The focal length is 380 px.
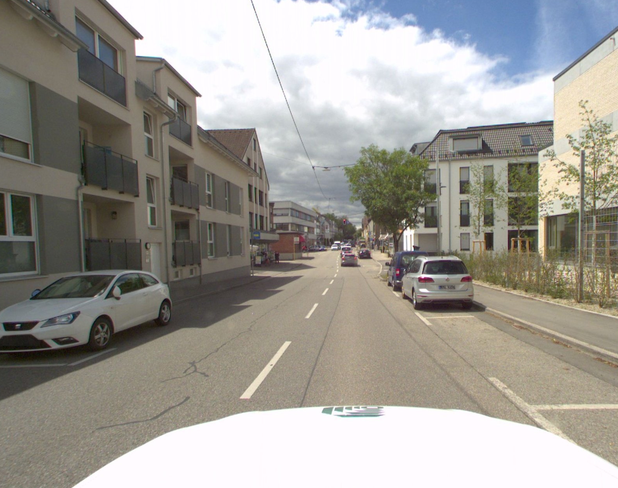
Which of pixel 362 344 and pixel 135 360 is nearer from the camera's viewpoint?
pixel 135 360

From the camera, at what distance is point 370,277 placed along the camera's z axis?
994 inches

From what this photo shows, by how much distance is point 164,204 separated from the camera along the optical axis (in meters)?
17.5

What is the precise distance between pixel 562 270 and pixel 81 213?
1447 centimetres

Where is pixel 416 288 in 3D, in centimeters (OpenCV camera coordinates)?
(320, 129, 1082)

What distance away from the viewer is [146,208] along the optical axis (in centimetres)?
1618

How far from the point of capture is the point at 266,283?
2368cm

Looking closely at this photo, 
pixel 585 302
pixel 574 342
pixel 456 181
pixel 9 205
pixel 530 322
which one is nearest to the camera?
pixel 574 342

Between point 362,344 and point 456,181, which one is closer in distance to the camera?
point 362,344

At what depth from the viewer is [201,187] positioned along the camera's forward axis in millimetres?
21837

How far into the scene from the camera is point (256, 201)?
46484mm

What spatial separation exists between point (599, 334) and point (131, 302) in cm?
903

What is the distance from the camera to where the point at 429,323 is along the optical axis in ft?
28.3

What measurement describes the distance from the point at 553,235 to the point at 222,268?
2148cm

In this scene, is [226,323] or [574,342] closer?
[574,342]

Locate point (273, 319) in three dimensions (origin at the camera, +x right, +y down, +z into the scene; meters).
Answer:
(-0.86, 1.93, 9.80)

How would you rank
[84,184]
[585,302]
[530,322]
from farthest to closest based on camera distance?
[84,184], [585,302], [530,322]

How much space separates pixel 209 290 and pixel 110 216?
5.16m

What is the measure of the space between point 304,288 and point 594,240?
12290 millimetres

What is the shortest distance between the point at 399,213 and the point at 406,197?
1203mm

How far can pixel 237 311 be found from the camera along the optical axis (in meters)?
11.5

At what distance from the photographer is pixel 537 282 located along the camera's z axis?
11.4 m

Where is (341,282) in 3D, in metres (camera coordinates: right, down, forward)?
(2.01, 2.24, 21.82)
